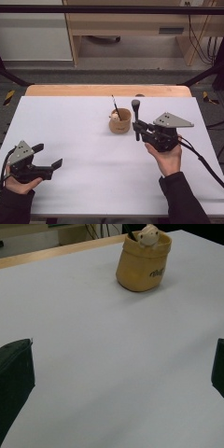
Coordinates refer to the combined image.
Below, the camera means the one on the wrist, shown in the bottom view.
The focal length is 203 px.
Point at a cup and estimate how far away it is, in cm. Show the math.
Position in the image: (143, 263)
Edges: (122, 255), (165, 266)
Apparent span = √((165 − 122)² + (266 − 255)²) = 44 px
True span ≈ 7.4 cm
Distance from the camera = focal length × true span / apparent span = 203 × 7.4 / 44 = 34.1 cm
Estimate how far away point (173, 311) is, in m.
0.31
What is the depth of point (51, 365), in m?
0.22
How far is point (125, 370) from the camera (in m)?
0.23
